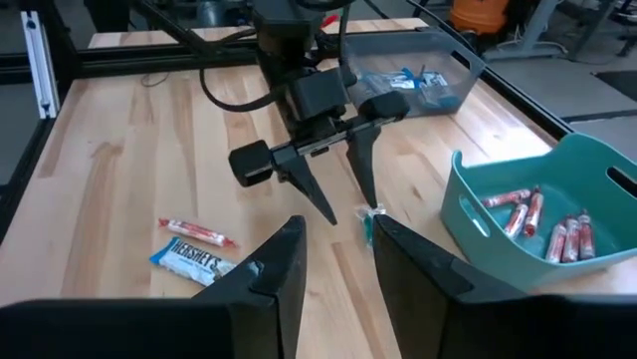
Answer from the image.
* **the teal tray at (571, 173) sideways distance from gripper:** 29.9 centimeters right
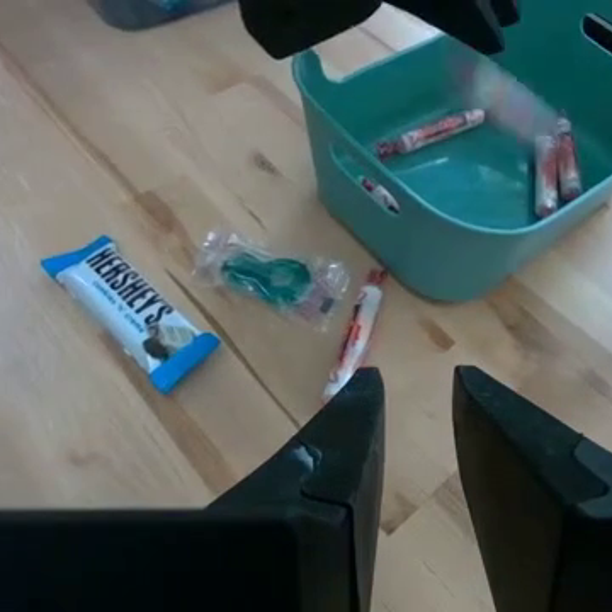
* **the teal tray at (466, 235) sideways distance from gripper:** 2.4 centimeters right
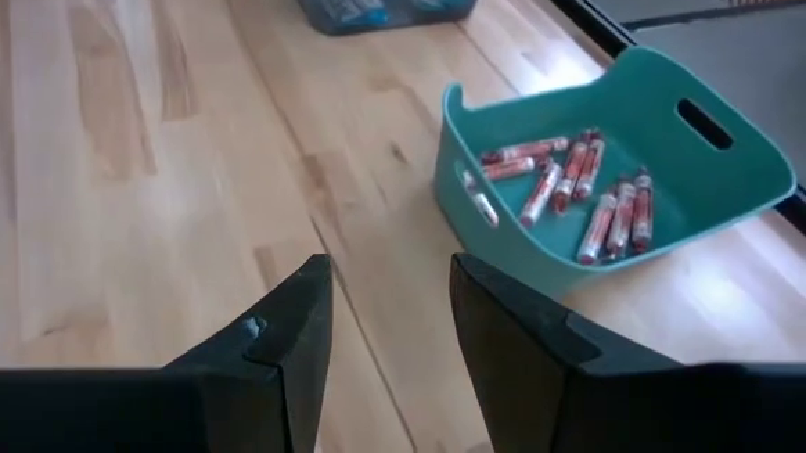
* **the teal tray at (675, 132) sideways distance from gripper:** 22.5 centimeters right
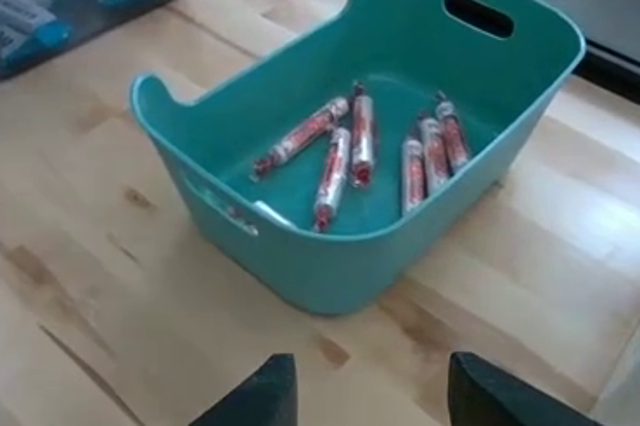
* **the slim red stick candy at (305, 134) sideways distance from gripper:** 2.9 centimeters left
